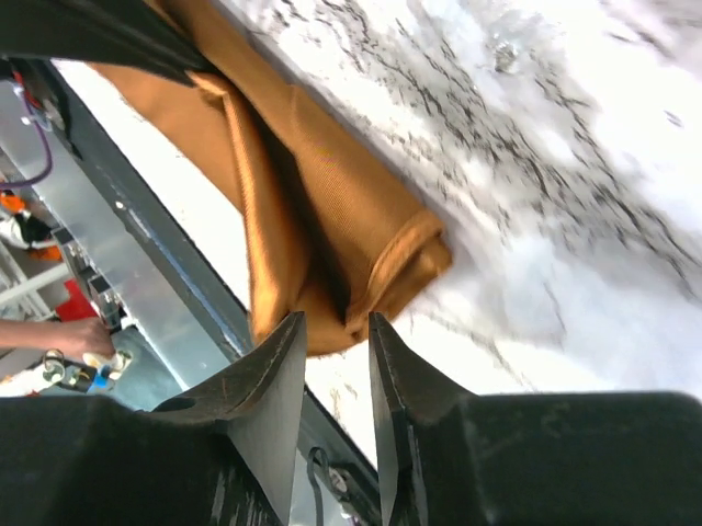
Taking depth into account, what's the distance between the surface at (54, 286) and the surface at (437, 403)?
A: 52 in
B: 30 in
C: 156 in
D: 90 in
D
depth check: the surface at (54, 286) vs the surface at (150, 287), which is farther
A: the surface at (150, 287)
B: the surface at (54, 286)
B
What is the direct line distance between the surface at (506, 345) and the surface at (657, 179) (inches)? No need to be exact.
3 in
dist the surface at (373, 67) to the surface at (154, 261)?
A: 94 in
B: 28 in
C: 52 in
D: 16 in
D
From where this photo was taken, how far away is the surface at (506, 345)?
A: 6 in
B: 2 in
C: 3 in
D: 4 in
A
